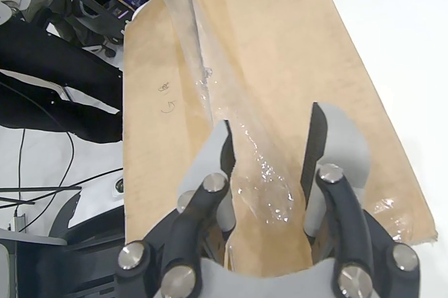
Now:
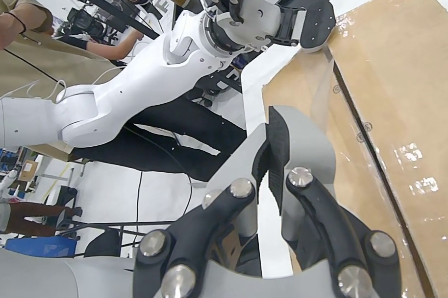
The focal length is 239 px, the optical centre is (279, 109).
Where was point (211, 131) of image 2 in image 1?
[102, 85]
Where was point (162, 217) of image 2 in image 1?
[51, 182]
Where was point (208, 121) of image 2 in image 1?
[97, 72]
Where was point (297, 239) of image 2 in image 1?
on the gripper
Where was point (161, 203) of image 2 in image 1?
[48, 167]
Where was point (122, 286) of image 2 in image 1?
out of view
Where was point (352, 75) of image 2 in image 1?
[206, 16]
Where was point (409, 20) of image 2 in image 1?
out of view
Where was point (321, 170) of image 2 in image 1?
moved
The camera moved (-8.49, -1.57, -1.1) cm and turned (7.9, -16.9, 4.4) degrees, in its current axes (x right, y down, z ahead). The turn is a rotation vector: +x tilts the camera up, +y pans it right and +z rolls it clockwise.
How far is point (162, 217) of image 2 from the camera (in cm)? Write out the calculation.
Same point in image 1: (51, 182)
Lens distortion: too large to triangulate
Estimated depth ~ 167.2 cm
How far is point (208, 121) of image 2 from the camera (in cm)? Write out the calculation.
Same point in image 1: (97, 72)
Lens distortion: too large to triangulate
Estimated depth ~ 103.6 cm
